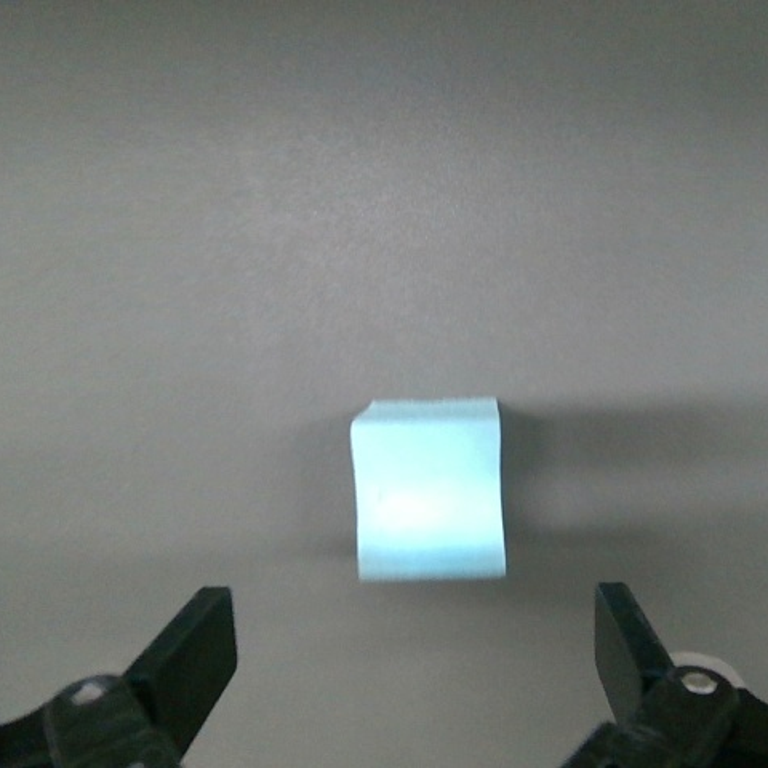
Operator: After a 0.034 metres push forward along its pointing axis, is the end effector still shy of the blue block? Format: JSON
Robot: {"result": true}
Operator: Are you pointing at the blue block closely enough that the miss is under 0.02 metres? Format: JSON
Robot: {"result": false}
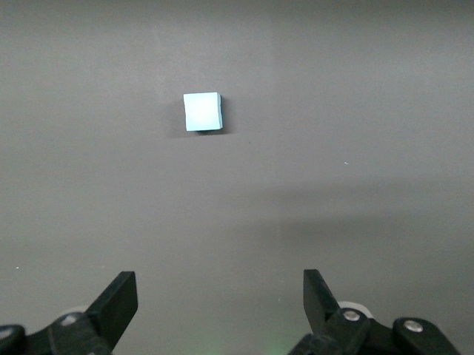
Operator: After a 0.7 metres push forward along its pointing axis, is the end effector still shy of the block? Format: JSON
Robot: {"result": false}
